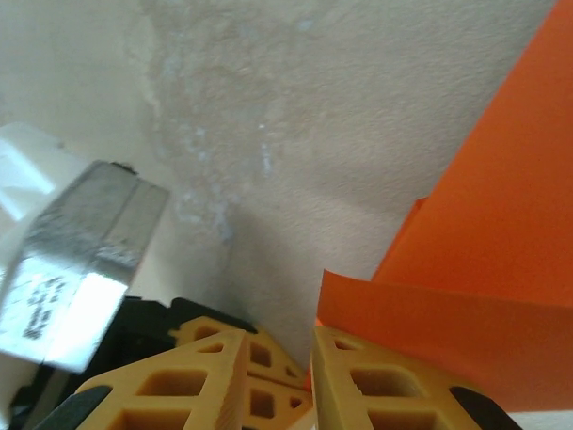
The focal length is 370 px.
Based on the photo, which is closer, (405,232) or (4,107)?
(405,232)

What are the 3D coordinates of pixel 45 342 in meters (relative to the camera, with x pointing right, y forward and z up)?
(-0.063, 0.095, -0.034)

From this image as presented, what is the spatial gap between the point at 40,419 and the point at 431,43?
15.0 centimetres

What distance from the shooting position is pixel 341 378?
67mm

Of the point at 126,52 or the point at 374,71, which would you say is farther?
the point at 126,52

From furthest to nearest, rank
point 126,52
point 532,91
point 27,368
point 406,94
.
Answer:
point 126,52, point 27,368, point 406,94, point 532,91

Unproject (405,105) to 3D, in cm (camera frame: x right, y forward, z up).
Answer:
(3.1, 9.9, 2.9)

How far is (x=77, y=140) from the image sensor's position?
0.240m

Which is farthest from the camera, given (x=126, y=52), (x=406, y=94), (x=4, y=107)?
(x=4, y=107)

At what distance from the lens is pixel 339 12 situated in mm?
103

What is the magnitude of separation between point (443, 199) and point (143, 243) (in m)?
0.076

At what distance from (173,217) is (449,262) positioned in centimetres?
13.7

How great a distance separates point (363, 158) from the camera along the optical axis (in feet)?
0.364

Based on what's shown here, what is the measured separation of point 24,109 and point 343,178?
0.298m

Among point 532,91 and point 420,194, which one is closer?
point 532,91

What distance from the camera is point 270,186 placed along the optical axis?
13.9 cm

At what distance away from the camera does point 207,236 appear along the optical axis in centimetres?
17.5

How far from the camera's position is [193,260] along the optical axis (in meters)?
0.188

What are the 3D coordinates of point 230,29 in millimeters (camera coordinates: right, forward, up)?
(-20, 130, 66)

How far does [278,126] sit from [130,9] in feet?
0.323

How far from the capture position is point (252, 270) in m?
0.160

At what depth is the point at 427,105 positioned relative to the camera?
0.311ft

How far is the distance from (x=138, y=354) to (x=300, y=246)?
0.233 feet
